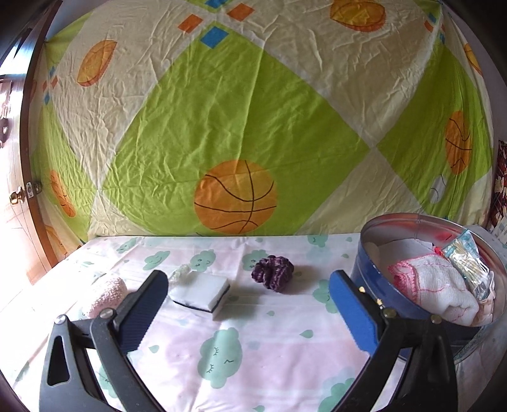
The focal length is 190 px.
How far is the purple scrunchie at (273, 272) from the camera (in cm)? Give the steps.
Actual size ≈ 4.7 cm
Edges: (264, 286), (282, 256)
Size in pixels = √((282 - 264)² + (286 - 256)²) = 35 px
Distance = focal length · actual size / size in pixels = 190 · 4.7 / 35 = 25.5 cm
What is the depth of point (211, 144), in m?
0.290
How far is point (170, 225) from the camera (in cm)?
38.0
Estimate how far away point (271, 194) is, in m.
0.328
